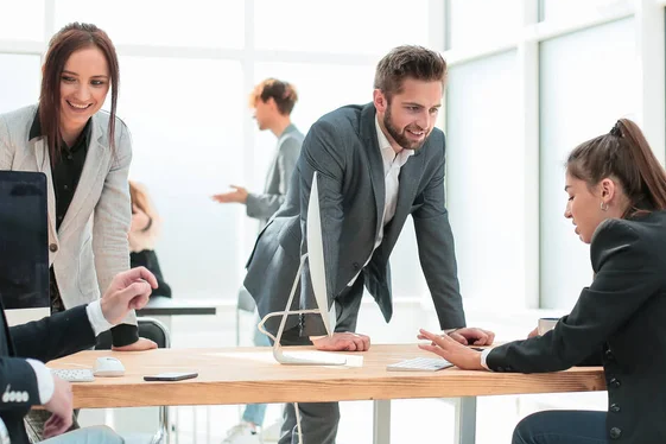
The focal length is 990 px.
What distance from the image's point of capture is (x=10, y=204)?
2427mm

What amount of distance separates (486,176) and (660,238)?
14.9 ft

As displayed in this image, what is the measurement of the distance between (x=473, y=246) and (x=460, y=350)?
4.49 meters

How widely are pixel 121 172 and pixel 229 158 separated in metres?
4.40

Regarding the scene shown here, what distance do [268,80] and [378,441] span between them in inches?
126

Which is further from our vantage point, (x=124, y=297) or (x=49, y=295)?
(x=49, y=295)

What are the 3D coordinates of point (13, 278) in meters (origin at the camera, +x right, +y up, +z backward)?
(-0.79, -0.14, -2.45)

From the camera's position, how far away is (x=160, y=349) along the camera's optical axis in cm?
275

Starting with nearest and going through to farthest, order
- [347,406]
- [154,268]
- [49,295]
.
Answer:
[49,295] < [154,268] < [347,406]

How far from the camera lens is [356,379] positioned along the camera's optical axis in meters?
2.19

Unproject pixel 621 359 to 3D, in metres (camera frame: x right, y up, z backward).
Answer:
(0.64, -0.31, -2.20)

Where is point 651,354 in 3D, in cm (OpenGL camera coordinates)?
(69, -29, -215)

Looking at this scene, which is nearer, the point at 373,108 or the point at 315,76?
the point at 373,108

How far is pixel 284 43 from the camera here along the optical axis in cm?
718

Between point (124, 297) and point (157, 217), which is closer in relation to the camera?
point (124, 297)

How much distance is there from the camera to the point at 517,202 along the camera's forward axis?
20.0 feet

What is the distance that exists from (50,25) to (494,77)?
9.91 feet

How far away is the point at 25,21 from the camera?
22.1ft

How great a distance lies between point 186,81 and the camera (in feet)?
23.2

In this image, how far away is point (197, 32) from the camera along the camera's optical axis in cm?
701

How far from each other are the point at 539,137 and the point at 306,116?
1.96 meters

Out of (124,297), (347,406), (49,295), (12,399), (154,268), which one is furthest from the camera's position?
(347,406)

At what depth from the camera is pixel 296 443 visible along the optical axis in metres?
2.93
